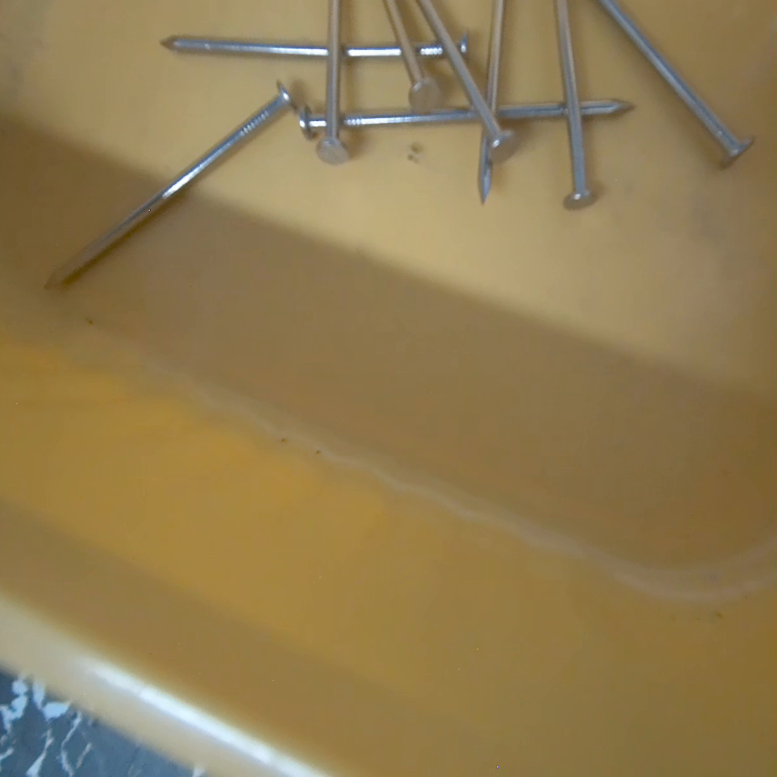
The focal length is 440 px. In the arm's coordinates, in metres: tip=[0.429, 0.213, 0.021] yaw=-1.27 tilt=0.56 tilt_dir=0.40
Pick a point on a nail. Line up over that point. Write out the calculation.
Nail: pixel (283, 101)
Spot straight below the gripper: (443, 634)
Error right in the image ≈ -0.041 m
Error up in the image ≈ 0.118 m
Image right, in the arm's axes = (cos(yaw), sin(yaw)) = (cos(-1.27), sin(-1.27)) = (0.296, -0.955)
Image up, in the arm's axes = (-sin(yaw), cos(yaw)) = (0.955, 0.296)
Move = error right × image right + error up × image up = -0.041 × (0.296, -0.955) + 0.118 × (0.955, 0.296) = (0.101, 0.074) m
Target = tip + move = (0.429, 0.213) + (0.101, 0.074) = (0.530, 0.287) m
Length of the move = √(0.101² + 0.074²) = 0.125 m
Lined up to begin with (within 0.02 m)? 0.125 ≥ 0.02, so no
